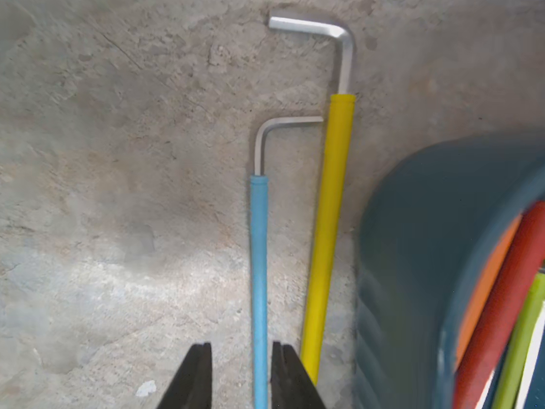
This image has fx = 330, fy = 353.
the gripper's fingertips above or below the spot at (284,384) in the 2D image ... above
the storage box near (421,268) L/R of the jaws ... right
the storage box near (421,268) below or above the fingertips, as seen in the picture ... above
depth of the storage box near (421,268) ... 94 millimetres
